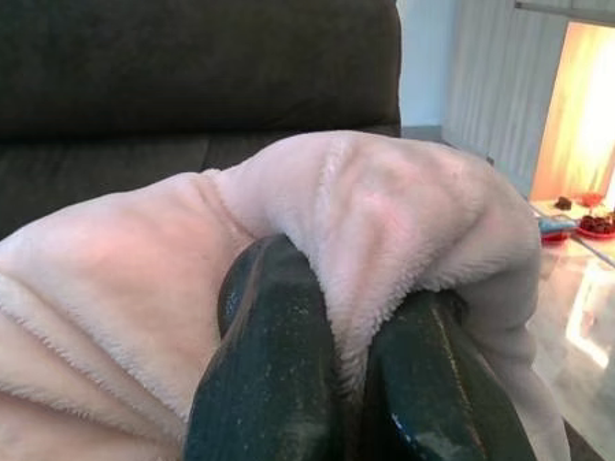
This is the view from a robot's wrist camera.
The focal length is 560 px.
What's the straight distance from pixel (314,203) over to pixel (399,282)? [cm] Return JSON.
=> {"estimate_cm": 1.9}
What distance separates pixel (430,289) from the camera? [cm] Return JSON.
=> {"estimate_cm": 7.4}
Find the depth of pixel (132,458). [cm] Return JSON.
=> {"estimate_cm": 9.0}
